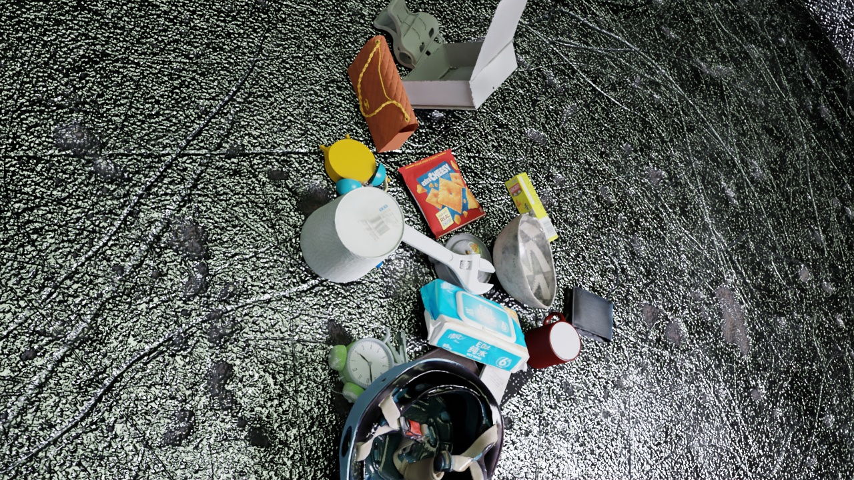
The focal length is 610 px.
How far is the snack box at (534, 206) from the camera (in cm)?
122.0
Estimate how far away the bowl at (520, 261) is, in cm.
112.3
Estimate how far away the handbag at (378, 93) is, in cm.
108.9
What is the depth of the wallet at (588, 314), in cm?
121.3
